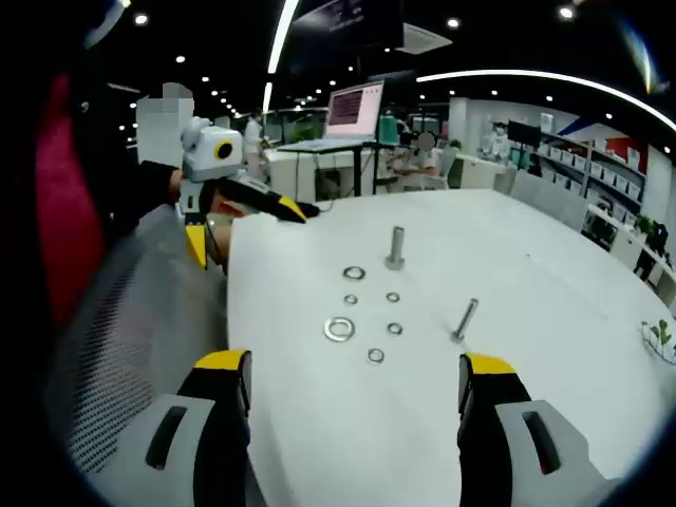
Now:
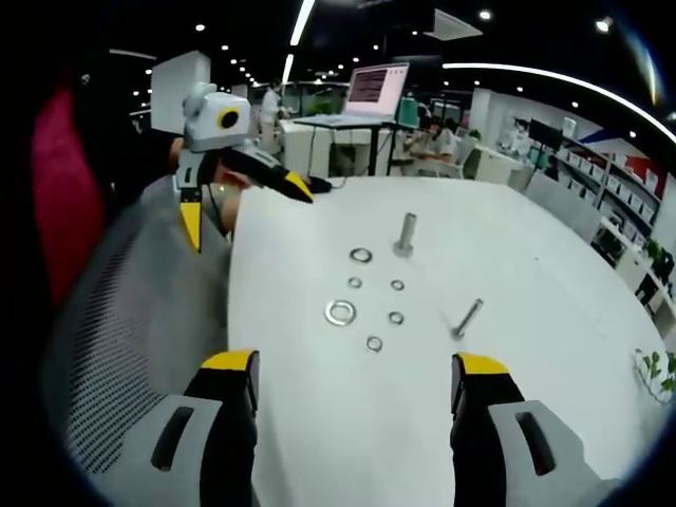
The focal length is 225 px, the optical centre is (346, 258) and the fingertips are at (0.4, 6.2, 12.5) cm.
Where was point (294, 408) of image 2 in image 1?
[297, 421]
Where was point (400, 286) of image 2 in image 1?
[396, 298]
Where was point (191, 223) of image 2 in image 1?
[197, 243]
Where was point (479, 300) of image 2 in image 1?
[473, 299]
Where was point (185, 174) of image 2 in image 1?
[187, 202]
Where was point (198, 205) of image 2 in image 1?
[202, 227]
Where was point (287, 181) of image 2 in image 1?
[281, 204]
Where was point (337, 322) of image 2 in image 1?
[336, 338]
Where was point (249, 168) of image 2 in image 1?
[245, 196]
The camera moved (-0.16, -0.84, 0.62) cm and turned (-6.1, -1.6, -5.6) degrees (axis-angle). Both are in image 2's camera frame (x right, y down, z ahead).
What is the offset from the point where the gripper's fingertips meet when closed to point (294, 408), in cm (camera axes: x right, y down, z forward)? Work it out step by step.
In image 1: (297, 421)
Lens distortion: too large to triangulate
Depth by eye ≈ 16.0 cm
Right of the camera ≈ -4.6 cm
Down from the camera ≈ 13.0 cm
From the fingertips = (right, down, depth) − fingertips = (-4.6, 13.0, 16.0) − (0.4, 6.2, 12.5) = (-5.0, 6.8, 3.5) cm
Is that point where the fingertips would close? no
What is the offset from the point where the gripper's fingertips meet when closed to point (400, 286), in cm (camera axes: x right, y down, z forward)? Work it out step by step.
In image 1: (396, 298)
Lens distortion: small
With the camera's turn undone = (396, 298) rotated by (6.1, 1.6, 5.6) degrees = (399, 279)
Shift in y = 279 − 286 = -7 px, too small to triangulate
Depth by eye ≈ 29.1 cm
Right of the camera ≈ 7.2 cm
Down from the camera ≈ 3.8 cm
From the fingertips = (right, down, depth) − fingertips = (7.2, 3.8, 29.1) − (0.4, 6.2, 12.5) = (6.8, -2.4, 16.6) cm
Is that point where the fingertips would close? no
